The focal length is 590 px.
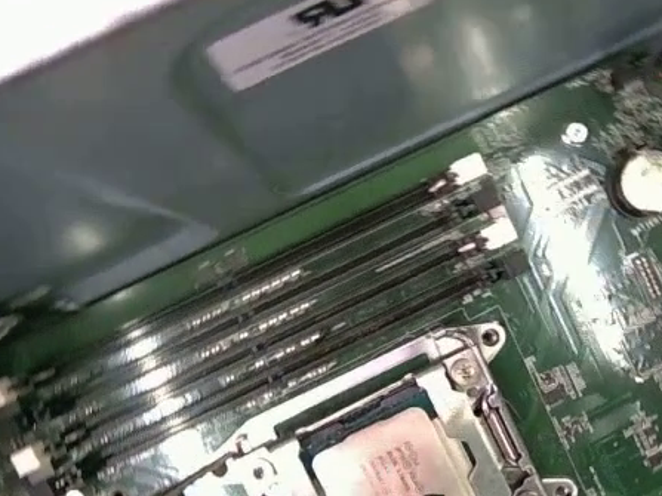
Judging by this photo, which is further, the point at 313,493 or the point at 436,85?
the point at 313,493

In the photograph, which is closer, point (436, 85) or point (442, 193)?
point (436, 85)

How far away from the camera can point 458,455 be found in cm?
17.3

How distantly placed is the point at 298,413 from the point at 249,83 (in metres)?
0.122

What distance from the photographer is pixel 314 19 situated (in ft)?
0.239

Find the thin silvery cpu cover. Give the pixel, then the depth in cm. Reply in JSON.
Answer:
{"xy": [489, 430], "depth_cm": 17.3}

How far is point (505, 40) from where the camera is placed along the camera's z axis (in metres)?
0.118

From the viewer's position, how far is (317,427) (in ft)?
0.584

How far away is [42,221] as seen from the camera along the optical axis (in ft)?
0.342

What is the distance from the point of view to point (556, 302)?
180mm

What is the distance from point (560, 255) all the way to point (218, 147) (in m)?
0.121

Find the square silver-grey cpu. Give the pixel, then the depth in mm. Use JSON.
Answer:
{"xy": [384, 468], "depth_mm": 172}

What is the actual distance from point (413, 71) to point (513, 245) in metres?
0.087

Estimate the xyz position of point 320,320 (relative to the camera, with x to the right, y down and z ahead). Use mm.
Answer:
(-3, 22, 181)

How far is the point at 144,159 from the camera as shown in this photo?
3.70 inches

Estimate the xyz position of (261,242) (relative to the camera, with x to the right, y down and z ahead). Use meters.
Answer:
(-0.021, -0.002, 0.183)

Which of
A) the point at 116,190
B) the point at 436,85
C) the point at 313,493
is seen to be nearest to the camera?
the point at 116,190

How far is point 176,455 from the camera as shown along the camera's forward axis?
18.2cm

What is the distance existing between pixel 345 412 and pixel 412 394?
0.021 metres
